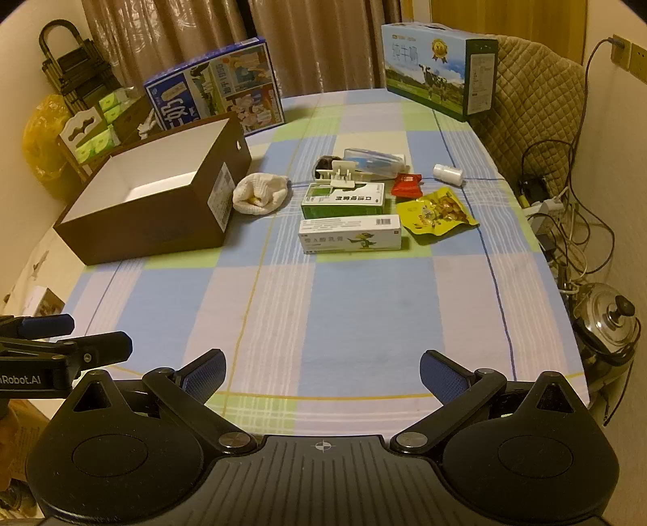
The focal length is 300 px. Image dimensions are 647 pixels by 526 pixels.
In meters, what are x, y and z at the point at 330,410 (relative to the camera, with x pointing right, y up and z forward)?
(0.006, -0.125, 0.272)

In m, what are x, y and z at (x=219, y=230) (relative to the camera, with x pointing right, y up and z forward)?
(-0.155, 0.073, 0.426)

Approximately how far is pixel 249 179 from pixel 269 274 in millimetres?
161

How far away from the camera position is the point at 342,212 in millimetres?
417

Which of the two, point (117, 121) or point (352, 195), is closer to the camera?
point (352, 195)

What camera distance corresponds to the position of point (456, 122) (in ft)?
1.869

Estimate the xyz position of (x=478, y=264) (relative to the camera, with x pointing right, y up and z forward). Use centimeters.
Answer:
(19.2, 1.8, 34.5)

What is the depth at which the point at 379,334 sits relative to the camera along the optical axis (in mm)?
313

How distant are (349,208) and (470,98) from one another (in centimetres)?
43.3

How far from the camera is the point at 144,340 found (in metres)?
0.352

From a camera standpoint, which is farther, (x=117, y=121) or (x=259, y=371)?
(x=117, y=121)

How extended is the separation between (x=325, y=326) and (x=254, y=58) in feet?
1.879

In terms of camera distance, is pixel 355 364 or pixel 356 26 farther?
pixel 356 26

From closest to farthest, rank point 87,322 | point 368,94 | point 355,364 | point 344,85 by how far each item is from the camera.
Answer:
point 355,364, point 87,322, point 368,94, point 344,85

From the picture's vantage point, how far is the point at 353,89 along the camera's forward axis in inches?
59.20

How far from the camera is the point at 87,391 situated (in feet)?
0.203

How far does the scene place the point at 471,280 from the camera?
33.3 cm

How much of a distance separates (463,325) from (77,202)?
699 mm

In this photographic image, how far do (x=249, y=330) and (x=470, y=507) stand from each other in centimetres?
32.5

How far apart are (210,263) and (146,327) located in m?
0.132

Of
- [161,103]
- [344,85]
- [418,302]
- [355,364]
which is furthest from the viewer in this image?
[344,85]

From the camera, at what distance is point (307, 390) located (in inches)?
11.32

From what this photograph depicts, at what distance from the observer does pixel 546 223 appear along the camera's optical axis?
2.127 ft
